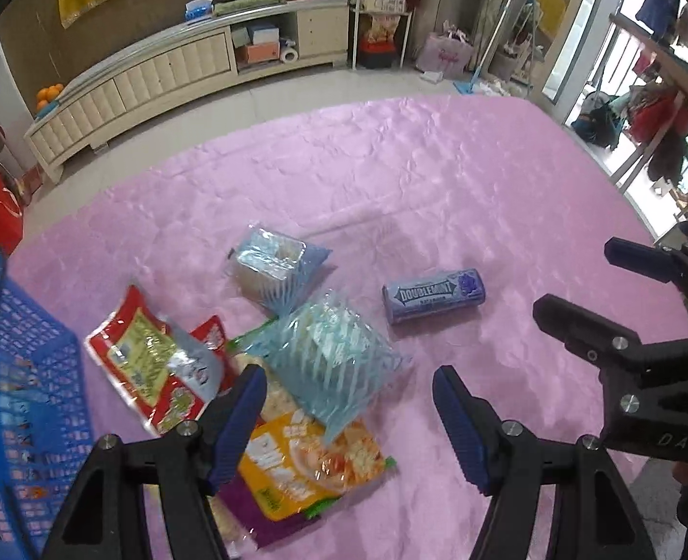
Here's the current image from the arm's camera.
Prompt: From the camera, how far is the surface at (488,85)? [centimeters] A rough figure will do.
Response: 124cm.

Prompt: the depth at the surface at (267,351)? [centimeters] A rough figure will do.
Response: 17cm.

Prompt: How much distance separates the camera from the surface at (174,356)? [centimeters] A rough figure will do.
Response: 18cm.

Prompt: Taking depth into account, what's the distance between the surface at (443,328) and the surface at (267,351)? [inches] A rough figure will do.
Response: 5in.

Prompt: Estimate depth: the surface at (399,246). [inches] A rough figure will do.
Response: 9in.

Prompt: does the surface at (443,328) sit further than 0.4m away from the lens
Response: No.

